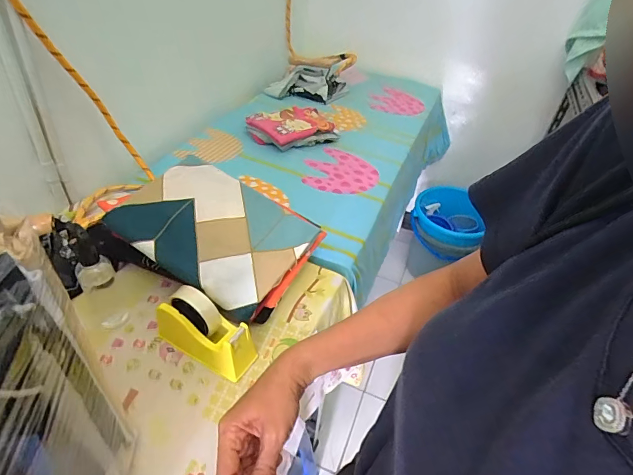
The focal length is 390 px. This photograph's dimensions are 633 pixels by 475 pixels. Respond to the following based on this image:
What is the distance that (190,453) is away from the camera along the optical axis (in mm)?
519

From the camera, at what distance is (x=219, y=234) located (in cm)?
67.9

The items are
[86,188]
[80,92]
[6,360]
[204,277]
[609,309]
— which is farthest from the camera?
[86,188]

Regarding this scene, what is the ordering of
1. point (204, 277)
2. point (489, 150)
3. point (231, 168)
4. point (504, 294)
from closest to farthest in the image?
point (504, 294)
point (204, 277)
point (231, 168)
point (489, 150)

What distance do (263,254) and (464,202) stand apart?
145.8cm

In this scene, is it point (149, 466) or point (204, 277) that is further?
point (204, 277)

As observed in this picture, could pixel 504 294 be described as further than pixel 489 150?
No

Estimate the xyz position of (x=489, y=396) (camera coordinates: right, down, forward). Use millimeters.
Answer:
(92, 85, 208)

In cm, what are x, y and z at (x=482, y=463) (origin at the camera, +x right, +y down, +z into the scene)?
(8.2, 11.1, 19.4)

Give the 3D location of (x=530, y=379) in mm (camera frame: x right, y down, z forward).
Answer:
(103, 69, 190)

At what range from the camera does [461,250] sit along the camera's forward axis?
5.648ft

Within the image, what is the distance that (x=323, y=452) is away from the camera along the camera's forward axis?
4.126ft

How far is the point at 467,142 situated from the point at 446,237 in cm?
61.1

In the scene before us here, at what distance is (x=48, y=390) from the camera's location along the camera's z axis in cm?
33.2

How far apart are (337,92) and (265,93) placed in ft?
0.90

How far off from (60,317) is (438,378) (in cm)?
33.0

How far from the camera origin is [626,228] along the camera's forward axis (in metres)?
0.18

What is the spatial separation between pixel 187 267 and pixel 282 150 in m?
0.58

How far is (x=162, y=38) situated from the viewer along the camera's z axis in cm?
101.9

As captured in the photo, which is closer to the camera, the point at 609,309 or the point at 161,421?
the point at 609,309

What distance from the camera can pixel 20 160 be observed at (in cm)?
80.3

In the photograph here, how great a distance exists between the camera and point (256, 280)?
0.63 m

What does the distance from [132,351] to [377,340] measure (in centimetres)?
42.5
